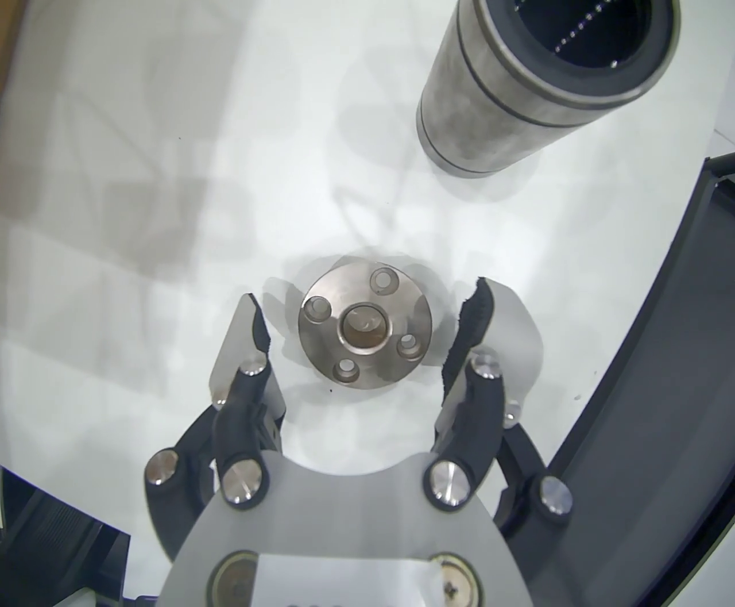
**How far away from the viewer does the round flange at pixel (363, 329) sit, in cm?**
11.3 cm

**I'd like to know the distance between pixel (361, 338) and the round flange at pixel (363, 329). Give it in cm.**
0.4 cm

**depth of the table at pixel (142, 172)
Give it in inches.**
5.0 in

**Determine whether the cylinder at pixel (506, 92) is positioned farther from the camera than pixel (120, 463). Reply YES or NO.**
NO

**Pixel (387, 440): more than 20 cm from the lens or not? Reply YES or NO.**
NO

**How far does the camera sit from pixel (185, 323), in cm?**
14.0 cm

